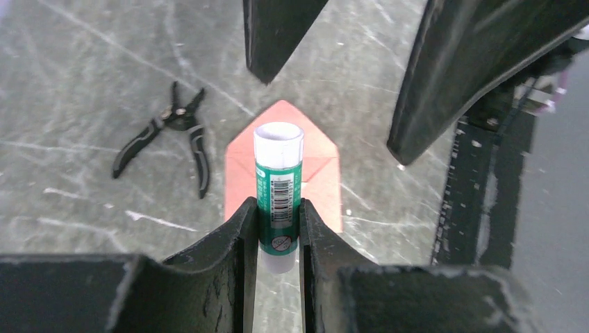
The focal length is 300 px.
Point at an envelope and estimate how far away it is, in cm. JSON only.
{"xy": [319, 189], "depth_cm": 43.4}
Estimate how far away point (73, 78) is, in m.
0.433
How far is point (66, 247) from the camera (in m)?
0.393
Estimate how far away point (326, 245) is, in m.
0.087
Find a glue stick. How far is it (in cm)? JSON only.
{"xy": [276, 135], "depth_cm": 11.4}
